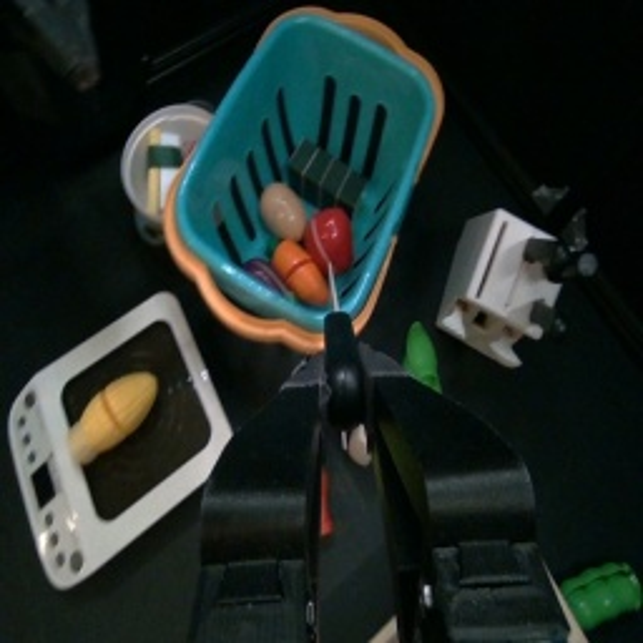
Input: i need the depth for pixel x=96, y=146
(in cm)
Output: I'd say 47 cm.
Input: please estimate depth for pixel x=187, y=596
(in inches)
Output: Roughly 13 in from the viewpoint.
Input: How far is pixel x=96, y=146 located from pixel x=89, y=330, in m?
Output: They're about 0.18 m apart.
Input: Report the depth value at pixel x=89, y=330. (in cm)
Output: About 41 cm.
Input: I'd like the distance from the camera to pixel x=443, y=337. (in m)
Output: 0.43 m or so.
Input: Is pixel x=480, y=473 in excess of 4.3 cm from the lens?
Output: Yes.
